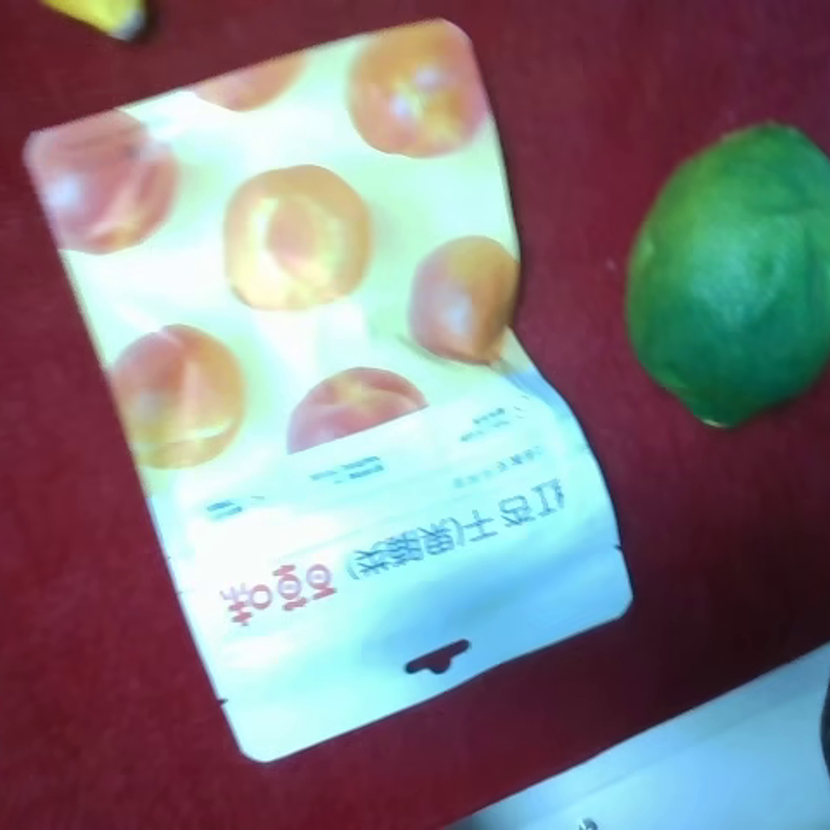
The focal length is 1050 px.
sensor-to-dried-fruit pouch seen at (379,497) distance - 31.6 cm
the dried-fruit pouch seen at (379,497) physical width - 12.2 cm
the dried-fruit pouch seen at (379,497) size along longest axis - 19.9 cm
